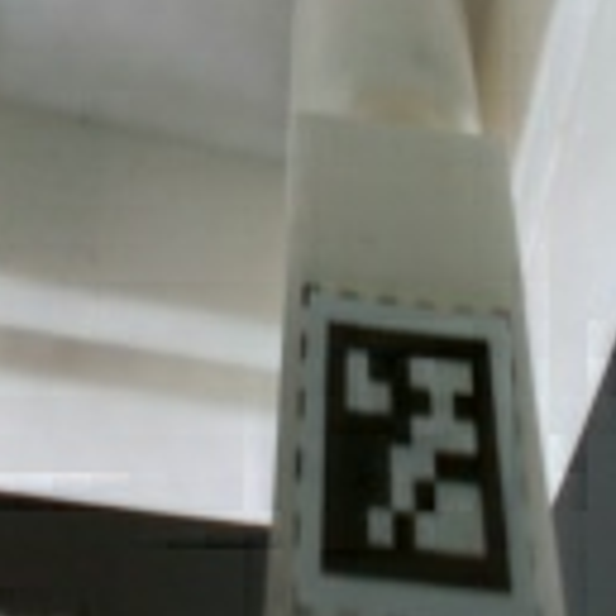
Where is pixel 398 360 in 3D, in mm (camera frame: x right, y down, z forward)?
(11, 4, 92)

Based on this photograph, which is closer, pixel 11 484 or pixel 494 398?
pixel 494 398

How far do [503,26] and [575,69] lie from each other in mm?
20

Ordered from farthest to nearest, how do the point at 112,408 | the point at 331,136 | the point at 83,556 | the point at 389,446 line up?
1. the point at 83,556
2. the point at 112,408
3. the point at 331,136
4. the point at 389,446

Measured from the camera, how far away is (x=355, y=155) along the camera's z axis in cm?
10.5

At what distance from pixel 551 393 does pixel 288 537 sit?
0.078m

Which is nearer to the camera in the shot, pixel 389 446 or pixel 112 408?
pixel 389 446

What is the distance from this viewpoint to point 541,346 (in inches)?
5.38

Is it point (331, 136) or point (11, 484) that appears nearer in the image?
point (331, 136)

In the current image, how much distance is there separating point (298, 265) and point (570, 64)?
0.152 feet

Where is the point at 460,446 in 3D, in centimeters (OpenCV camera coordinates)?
(1.8, 0.9, 8.7)

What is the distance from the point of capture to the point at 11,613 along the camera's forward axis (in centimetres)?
22.3

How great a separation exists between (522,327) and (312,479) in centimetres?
3.1

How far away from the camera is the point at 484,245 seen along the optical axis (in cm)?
10.0

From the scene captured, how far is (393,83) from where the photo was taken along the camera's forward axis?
0.370 feet

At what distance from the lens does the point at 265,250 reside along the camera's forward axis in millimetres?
144

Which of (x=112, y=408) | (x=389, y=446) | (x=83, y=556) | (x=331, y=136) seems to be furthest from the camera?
(x=83, y=556)

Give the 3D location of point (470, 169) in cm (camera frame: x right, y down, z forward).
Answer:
(2.3, -1.1, 10.6)

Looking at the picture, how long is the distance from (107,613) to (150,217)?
4.07 inches

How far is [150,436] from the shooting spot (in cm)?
14.8

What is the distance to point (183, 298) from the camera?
0.448ft

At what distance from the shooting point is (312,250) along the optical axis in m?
0.098
